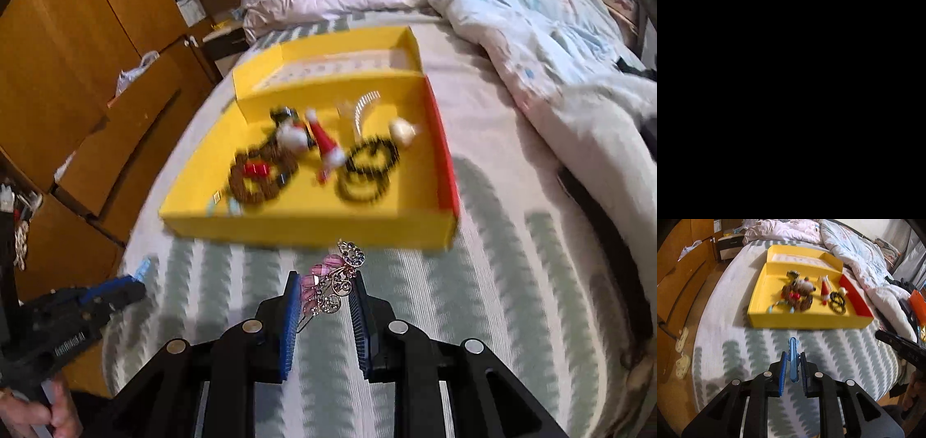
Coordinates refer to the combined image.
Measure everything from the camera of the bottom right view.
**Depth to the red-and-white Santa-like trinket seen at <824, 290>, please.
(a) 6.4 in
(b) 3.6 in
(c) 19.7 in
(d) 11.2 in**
d

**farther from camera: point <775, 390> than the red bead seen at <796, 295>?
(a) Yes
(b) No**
b

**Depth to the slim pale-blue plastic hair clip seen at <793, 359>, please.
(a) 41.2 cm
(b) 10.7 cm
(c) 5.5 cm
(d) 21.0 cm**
b

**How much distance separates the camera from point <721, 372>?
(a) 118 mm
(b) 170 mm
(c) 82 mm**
b

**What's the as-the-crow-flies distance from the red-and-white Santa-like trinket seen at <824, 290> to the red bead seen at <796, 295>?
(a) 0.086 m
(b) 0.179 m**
a

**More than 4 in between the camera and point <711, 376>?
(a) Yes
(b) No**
a

